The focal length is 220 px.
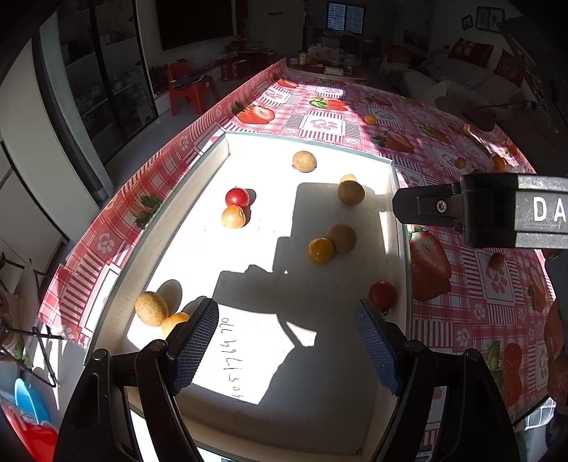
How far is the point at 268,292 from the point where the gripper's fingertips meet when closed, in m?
0.035

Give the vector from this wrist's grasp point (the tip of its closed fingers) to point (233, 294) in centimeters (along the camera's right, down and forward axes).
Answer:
(-4.0, 0.4, 3.0)

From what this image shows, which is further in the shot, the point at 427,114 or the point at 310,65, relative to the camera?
the point at 310,65

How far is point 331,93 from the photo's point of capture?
0.448 metres

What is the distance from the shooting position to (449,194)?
71mm

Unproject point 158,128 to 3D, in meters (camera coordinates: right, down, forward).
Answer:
(-1.126, -1.011, 1.495)

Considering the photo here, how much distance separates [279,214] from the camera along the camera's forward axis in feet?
0.679

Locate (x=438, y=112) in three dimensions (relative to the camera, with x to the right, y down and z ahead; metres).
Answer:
(0.484, -0.416, 0.478)

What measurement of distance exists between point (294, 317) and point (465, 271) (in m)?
0.191

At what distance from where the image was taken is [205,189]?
226 millimetres

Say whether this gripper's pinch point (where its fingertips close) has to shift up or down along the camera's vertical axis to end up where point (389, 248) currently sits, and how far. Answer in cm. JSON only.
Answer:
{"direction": "up", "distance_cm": 3.0}

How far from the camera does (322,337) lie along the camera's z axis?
0.144 meters

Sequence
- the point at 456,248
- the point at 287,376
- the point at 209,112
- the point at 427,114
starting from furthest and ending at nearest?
1. the point at 427,114
2. the point at 209,112
3. the point at 456,248
4. the point at 287,376

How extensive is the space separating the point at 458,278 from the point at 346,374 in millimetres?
152

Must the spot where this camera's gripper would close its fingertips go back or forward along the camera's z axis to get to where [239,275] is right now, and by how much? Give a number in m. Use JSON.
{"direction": "forward", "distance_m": 0.039}

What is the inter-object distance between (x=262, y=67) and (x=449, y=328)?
394.7 centimetres

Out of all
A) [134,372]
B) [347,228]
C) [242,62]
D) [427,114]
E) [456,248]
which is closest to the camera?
[134,372]

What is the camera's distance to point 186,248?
0.599 feet

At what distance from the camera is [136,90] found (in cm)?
118.1

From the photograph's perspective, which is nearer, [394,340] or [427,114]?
[394,340]

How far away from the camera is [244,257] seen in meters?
0.179

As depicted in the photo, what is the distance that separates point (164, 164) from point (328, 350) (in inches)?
9.41

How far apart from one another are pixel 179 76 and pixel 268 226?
2.210m

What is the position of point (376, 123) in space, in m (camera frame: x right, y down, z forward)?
(0.176, -0.234, 0.356)

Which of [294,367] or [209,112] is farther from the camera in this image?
[209,112]

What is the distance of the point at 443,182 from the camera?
0.857ft

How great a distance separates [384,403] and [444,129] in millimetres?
593
